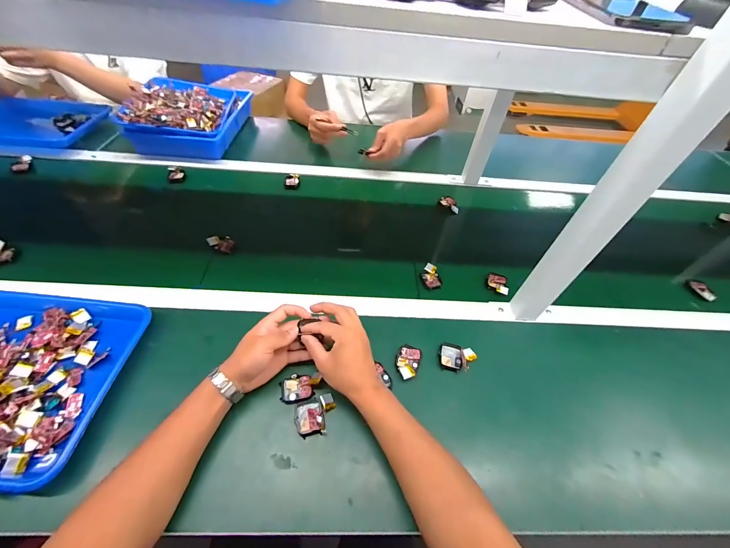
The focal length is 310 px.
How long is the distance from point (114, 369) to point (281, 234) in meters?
0.92

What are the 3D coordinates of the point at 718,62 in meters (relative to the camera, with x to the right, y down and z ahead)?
(0.308, -0.184, 0.270)

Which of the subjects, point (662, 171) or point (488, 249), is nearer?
point (662, 171)

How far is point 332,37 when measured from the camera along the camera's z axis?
0.950ft

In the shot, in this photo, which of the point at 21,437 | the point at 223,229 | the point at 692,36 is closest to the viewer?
the point at 692,36

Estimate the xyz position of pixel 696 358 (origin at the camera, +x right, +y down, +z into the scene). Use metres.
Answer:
(0.563, 0.143, 0.526)

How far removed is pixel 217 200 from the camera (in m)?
1.12

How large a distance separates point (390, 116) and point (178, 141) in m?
0.65

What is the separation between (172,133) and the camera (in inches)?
29.91

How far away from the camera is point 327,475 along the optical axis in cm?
39.5

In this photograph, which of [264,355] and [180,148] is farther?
[180,148]

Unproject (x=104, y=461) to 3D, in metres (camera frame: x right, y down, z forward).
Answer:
(-0.344, 0.248, 0.408)

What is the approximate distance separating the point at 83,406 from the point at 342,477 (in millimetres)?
358

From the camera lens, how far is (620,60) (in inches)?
11.33

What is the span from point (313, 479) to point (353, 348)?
0.560ft

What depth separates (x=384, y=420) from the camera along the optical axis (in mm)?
374

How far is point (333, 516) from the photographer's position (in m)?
0.37

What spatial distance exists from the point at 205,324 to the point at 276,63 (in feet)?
1.34

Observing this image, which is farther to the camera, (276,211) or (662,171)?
(276,211)

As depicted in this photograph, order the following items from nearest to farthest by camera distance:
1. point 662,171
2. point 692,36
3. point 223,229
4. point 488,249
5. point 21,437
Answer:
point 692,36 < point 662,171 < point 21,437 < point 488,249 < point 223,229

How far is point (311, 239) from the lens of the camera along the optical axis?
1.35 meters

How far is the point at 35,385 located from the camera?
417mm

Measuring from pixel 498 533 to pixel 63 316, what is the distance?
645mm
